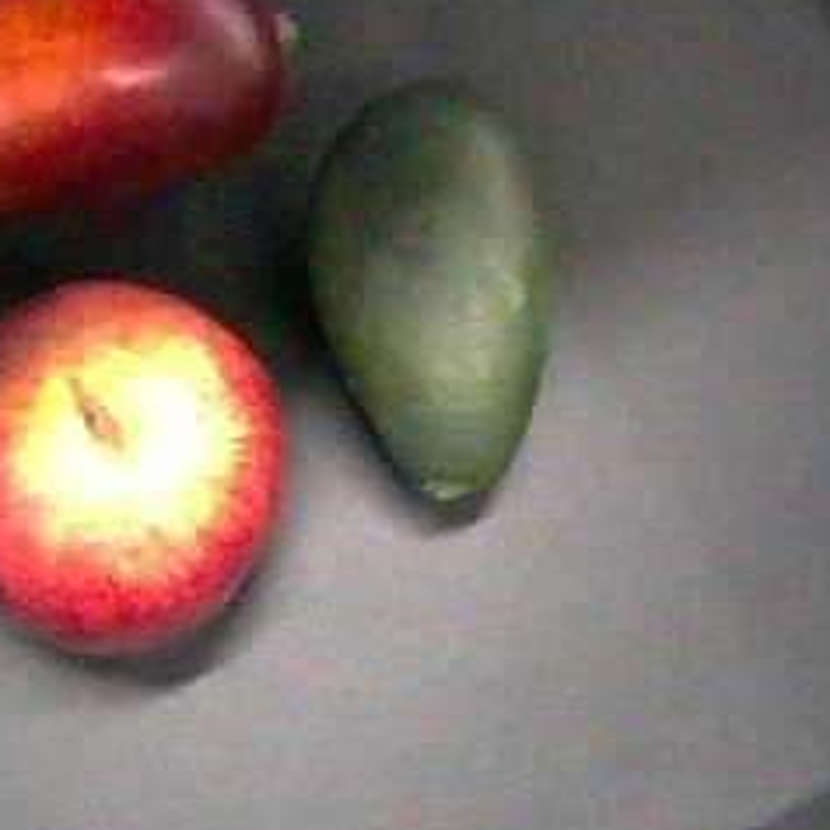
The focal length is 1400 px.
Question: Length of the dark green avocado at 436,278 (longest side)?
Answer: 102 millimeters

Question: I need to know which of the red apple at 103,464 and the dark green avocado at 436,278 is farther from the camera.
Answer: The dark green avocado

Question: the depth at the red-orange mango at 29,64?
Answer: 320 millimeters

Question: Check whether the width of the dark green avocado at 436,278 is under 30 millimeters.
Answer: Nope

